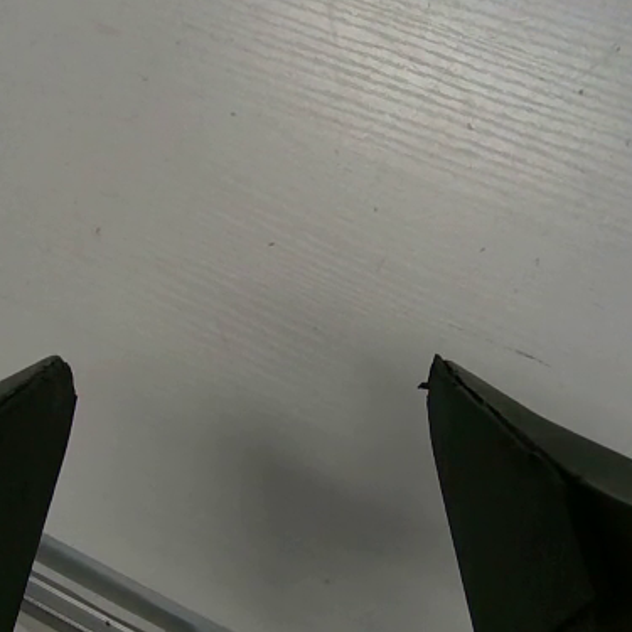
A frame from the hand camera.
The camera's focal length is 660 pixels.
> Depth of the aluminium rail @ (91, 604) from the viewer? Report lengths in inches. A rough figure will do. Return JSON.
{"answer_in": 11}
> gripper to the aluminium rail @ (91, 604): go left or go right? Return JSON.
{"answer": "left"}
